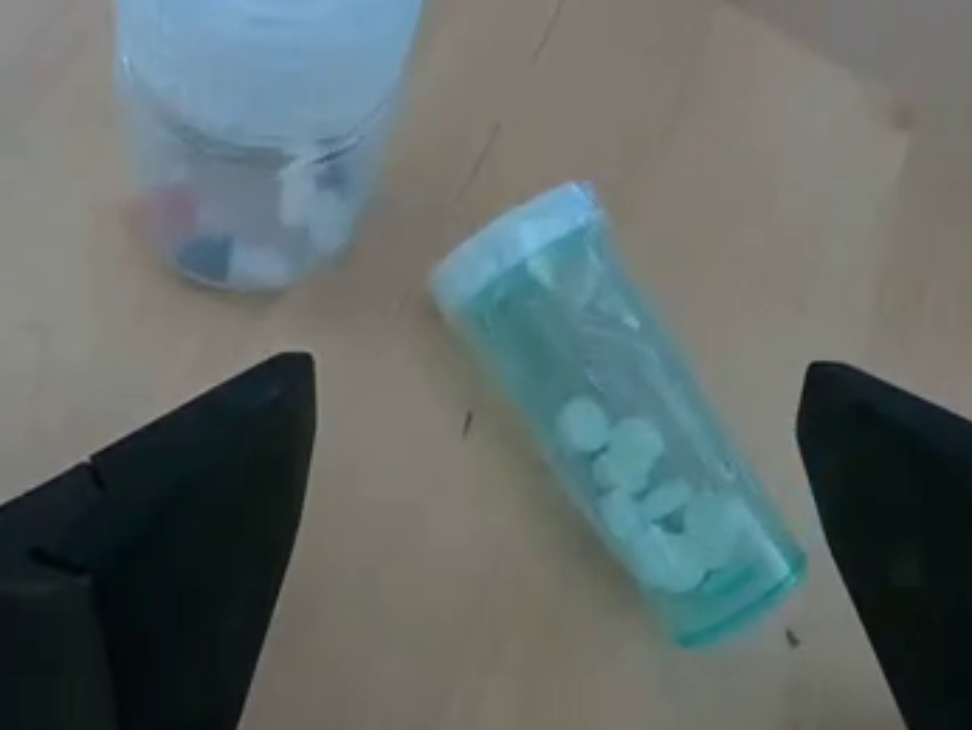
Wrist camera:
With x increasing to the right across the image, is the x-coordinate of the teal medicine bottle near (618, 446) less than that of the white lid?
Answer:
No
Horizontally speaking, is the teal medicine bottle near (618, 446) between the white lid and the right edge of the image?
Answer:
Yes
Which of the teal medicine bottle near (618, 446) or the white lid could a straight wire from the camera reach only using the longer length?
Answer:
The teal medicine bottle
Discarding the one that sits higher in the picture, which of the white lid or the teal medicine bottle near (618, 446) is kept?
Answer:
The teal medicine bottle
